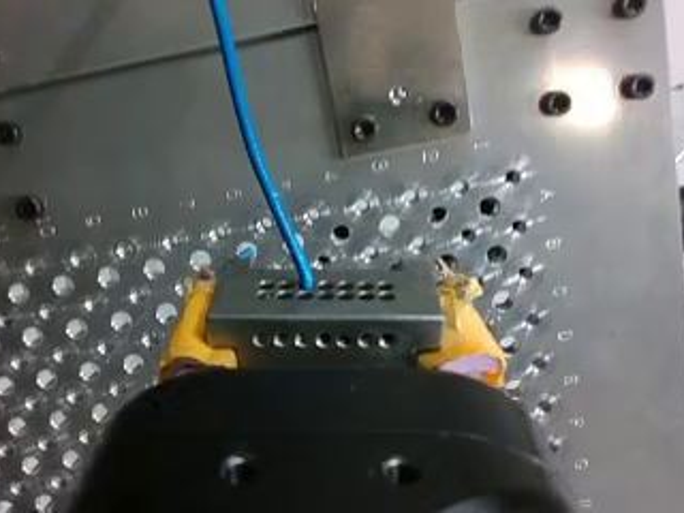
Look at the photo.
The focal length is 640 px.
> Estimate the distance between the camera and the point at (449, 263). Answer in centimeters. Roughly is fine. Leave out the unit.
28
> What's the distance between the desk at (33, 353) and the point at (165, 54)? Answer in centimeters. Roughly is fine. Leave out the unit.
14
> Camera-to-point at (623, 255) range? Answer in centimeters. Roughly is fine. Leave out the unit.
28
> Which sits closer to the camera, the connector at (325, 321) or the desk at (33, 353), in this frame?
connector
